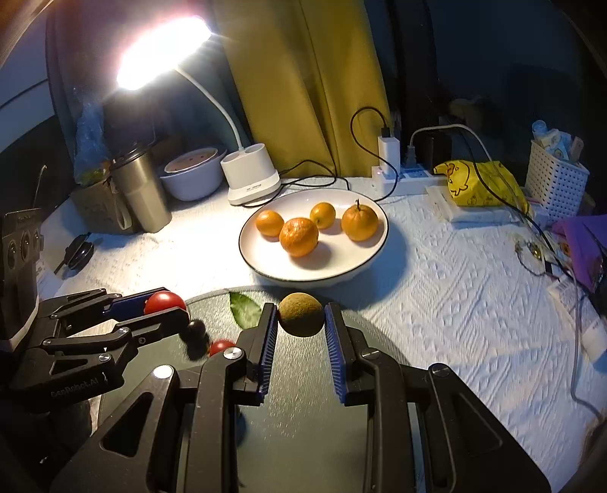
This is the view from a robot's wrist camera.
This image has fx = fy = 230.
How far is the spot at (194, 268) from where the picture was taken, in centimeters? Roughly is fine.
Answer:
~29 centimetres.
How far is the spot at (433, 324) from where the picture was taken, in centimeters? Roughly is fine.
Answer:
~18 centimetres.
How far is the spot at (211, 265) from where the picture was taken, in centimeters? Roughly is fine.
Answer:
~29 centimetres.
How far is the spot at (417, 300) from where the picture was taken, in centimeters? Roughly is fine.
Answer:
~20 centimetres.
